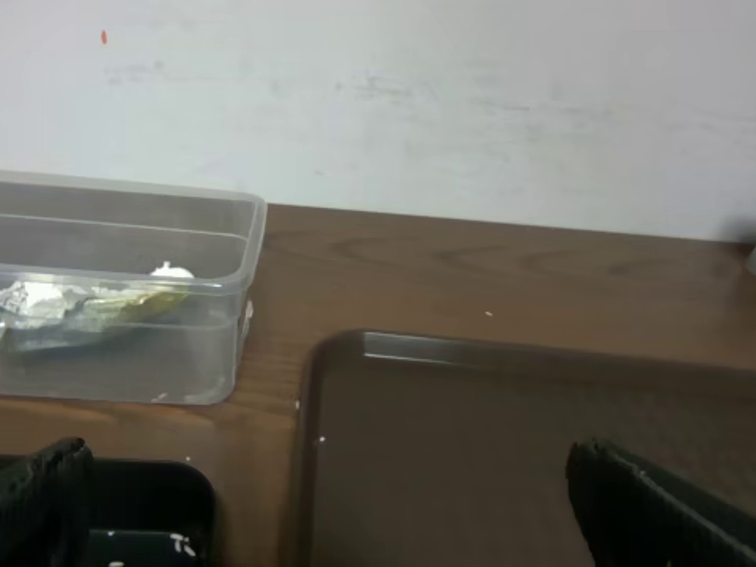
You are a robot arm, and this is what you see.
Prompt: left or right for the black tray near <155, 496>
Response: left

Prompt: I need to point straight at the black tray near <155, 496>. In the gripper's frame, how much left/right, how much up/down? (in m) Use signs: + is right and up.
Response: [-0.084, -0.127]

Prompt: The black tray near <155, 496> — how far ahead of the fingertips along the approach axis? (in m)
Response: 0.103

